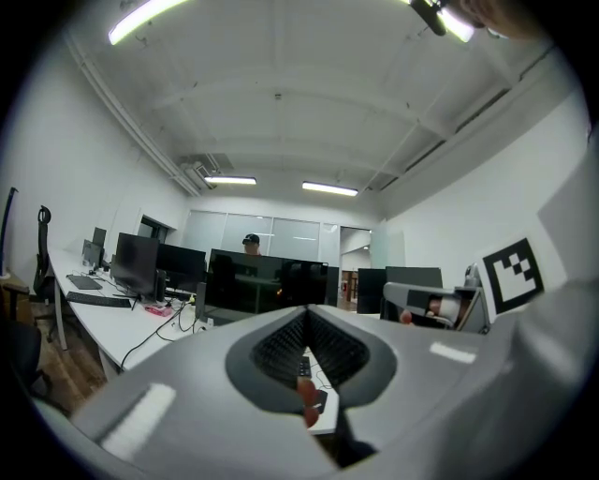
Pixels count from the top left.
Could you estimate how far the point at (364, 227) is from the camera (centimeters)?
The camera is 353.3 centimeters from the point at (364, 227).
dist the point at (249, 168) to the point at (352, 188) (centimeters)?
Close to 269.3 centimeters.
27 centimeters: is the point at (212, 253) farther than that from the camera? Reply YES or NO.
YES
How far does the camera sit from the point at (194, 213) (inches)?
Its depth is about 126.3 inches.
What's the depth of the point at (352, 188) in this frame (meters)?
2.775 meters from the camera.
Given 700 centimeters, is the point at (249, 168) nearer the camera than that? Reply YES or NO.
YES
